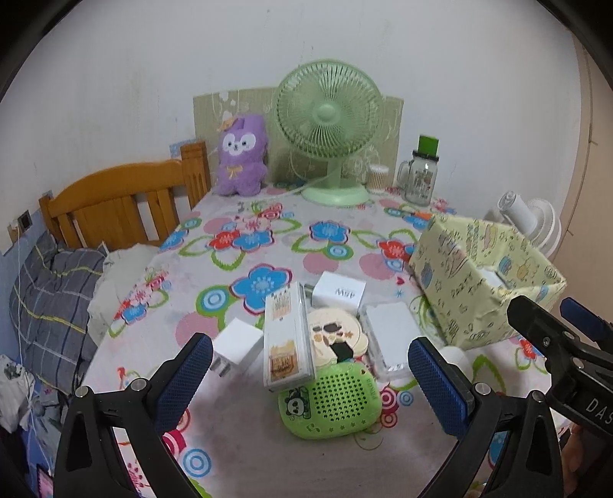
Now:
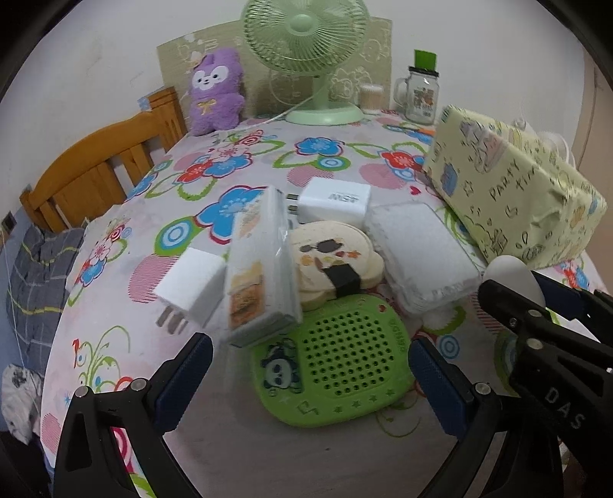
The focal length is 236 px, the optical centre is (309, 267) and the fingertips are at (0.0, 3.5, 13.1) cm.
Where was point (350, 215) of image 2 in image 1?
[348, 305]
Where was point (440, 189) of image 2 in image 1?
[420, 281]
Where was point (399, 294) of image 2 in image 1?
[375, 364]
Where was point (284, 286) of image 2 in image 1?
[308, 357]
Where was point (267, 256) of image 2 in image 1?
[298, 338]
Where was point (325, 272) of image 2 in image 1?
[330, 347]
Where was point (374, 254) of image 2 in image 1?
[362, 335]
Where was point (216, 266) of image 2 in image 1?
[257, 336]
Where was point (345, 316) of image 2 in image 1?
[339, 375]
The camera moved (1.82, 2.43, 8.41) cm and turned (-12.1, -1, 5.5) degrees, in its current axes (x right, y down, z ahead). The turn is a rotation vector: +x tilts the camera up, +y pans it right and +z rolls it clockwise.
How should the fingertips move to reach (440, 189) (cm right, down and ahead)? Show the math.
In image 1: (420, 281)
Lens distortion: too large to triangulate
Estimated depth ≈ 21.7 cm
Right of the camera ≈ 14.3 cm
Down from the camera ≈ -8.4 cm
Offset = (right, down, depth) − fingertips = (14.3, -8.4, 21.7) − (0.0, 3.5, 13.1) = (14.3, -11.9, 8.6) cm
Between the fingers? no
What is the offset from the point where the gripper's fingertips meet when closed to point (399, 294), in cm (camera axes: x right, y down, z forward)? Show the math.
In image 1: (375, 364)
Lens distortion: too large to triangulate
Estimated depth ≈ 13.6 cm
Right of the camera ≈ 5.5 cm
Down from the camera ≈ 1.6 cm
Offset = (right, down, depth) − fingertips = (5.5, 1.6, 13.6) − (0.0, 3.5, 13.1) = (5.5, -1.9, 0.5) cm
Between the fingers? no
